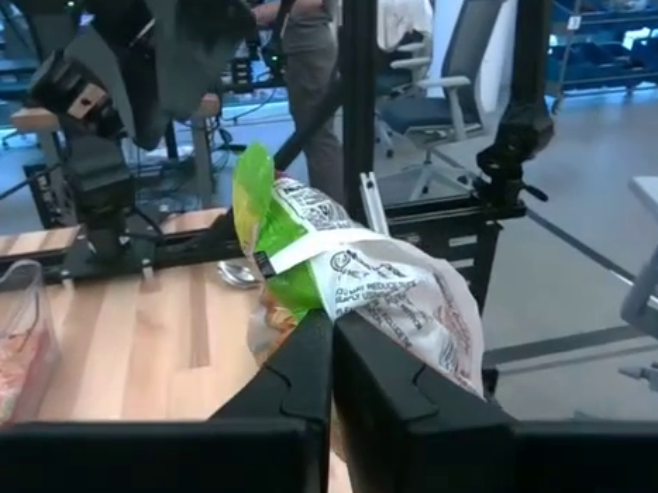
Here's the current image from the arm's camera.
depth from camera for the packet located at (368, 288)
Answer: 10.8 centimeters, roughly.
Judging by depth only, is pixel (37, 92) nearer to the viewer than pixel (6, 61)? Return a boolean.
Answer: True
How do pixel (48, 192) and pixel (174, 292) compare, which is closer to the camera?
Answer: That's pixel (174, 292).
Pixel (558, 382) or pixel (100, 107), farther from camera?
Answer: Pixel (558, 382) is more distant.
